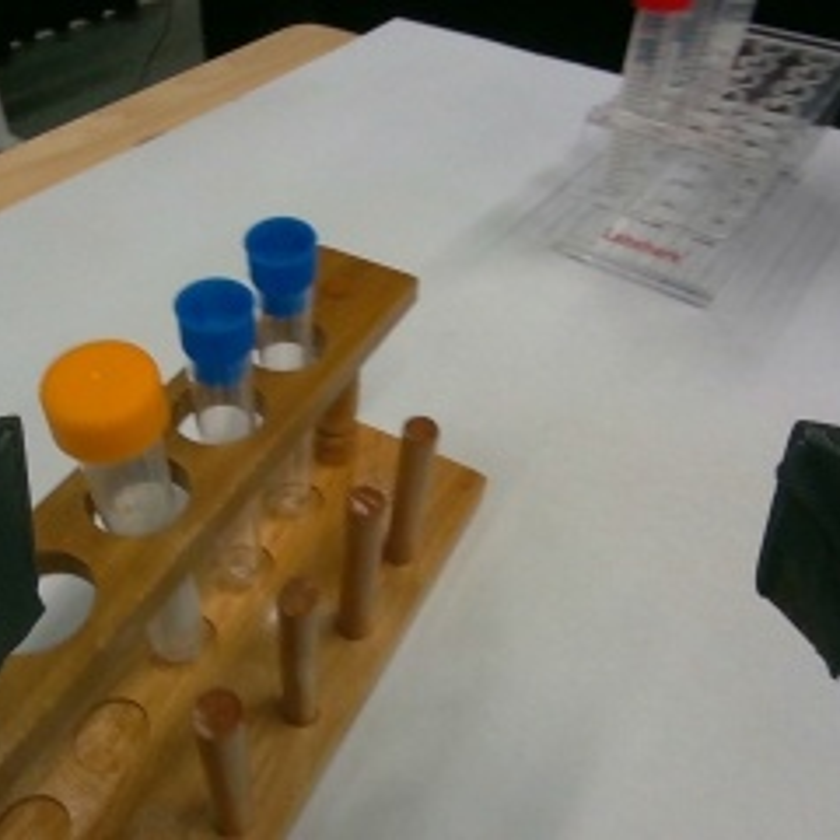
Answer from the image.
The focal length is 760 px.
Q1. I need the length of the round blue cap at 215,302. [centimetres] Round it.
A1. 2cm

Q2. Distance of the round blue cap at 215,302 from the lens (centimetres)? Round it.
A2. 15cm

